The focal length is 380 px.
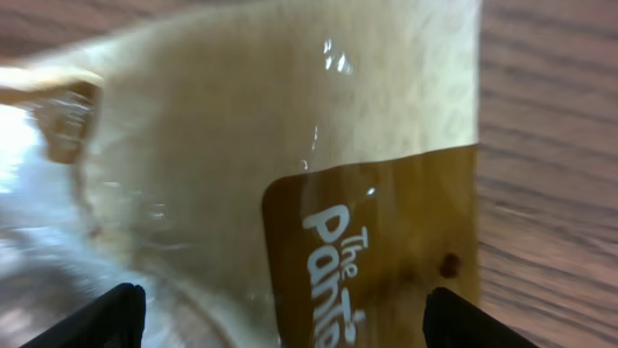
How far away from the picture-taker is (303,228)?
11.2 centimetres

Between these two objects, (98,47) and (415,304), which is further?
(415,304)

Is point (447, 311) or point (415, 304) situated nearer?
point (447, 311)

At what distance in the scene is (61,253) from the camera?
0.110 meters

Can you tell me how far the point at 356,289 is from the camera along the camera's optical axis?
0.383 ft

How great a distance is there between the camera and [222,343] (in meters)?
0.119

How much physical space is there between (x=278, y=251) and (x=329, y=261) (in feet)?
0.051

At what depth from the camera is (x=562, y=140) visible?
0.371 ft

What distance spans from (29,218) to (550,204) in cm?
15.6

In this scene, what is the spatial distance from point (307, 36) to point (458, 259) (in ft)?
0.264

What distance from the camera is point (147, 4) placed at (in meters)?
0.097

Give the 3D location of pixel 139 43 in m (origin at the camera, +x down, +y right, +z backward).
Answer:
(-0.035, -0.046, -0.099)

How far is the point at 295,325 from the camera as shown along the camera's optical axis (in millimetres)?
118

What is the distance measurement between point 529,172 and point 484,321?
58mm

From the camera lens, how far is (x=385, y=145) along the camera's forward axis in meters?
0.109

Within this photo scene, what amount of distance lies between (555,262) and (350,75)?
87 millimetres

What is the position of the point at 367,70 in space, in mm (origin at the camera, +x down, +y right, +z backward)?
(-28, 16, -105)

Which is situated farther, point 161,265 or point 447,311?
point 161,265

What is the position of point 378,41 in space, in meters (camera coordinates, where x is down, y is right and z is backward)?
(-0.036, 0.019, -0.103)

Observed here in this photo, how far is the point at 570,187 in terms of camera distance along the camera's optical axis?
0.117 meters

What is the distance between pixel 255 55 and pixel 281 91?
12 millimetres
